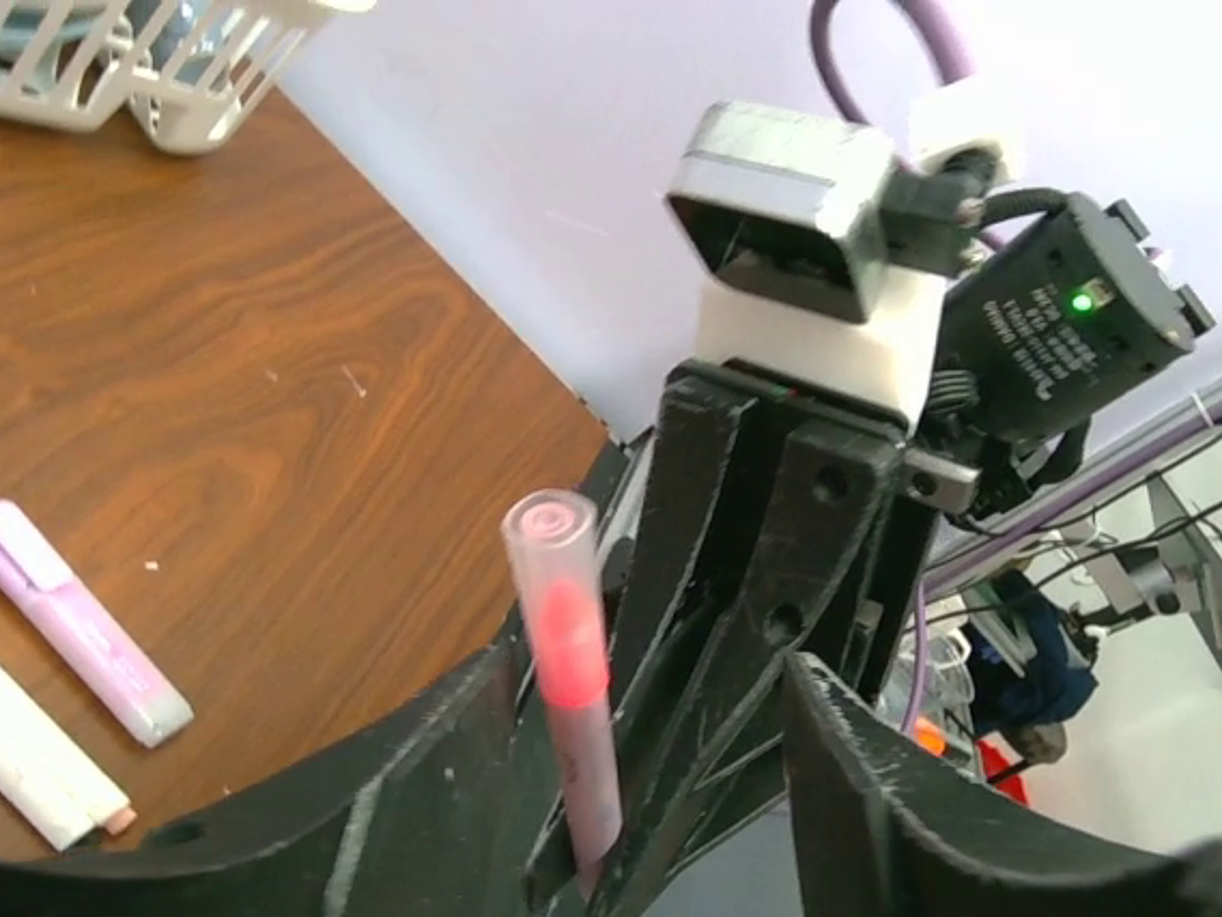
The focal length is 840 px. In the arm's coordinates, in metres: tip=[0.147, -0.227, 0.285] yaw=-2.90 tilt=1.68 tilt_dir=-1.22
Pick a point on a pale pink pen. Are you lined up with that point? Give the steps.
Pale pink pen: at (29, 571)
Going straight down, the gripper lands at: (612, 685)
Offset right in the picture ≈ -0.102 m
Offset up in the picture ≈ 0.143 m
Picture right, in the arm's axes = (cos(yaw), sin(yaw)) = (cos(-2.90), sin(-2.90)) = (-0.971, -0.239)
Picture up, in the arm's axes = (-sin(yaw), cos(yaw)) = (0.239, -0.971)
Move = offset right * picture right + offset up * picture up = -0.102 * (-0.971, -0.239) + 0.143 * (0.239, -0.971) = (0.133, -0.114) m
New position = tip + move = (0.147, -0.227) + (0.133, -0.114) = (0.280, -0.341) m
Distance to move = sqrt(0.133^2 + (-0.114)^2) = 0.175 m
Lined up (within 0.02 m)? 0.175 >= 0.02, so no
